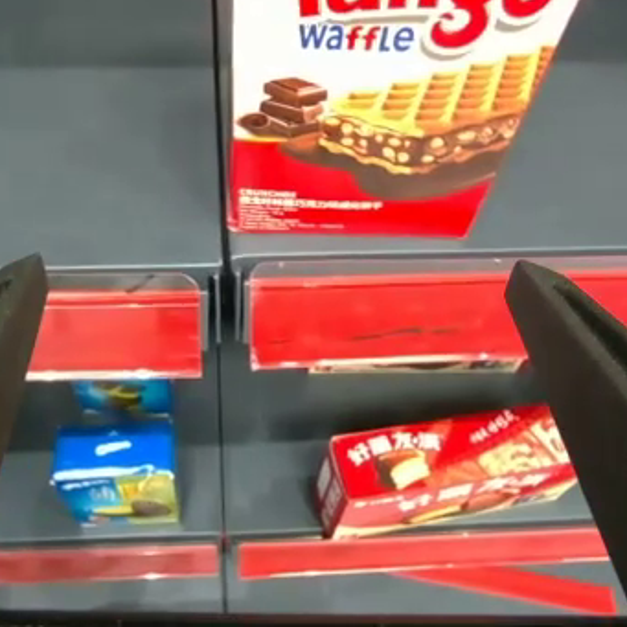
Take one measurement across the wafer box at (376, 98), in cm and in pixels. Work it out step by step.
Actual size ≈ 9.6 cm
Edge pixels: (232, 96), (530, 101)
Size in the image = √((530 − 232)² + (101 − 96)²) = 298 px
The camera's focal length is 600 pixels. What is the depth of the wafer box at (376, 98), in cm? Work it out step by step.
Depth = focal length × actual size ÷ size in the image = 600 × 9.6 ÷ 298 = 19.3 cm
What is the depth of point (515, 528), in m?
0.57
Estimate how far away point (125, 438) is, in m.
0.49
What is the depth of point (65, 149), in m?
0.28
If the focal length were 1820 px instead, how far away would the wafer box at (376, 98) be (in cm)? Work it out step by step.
Depth = focal length × actual size ÷ size in the image = 1820 × 9.6 ÷ 298 = 58.6 cm
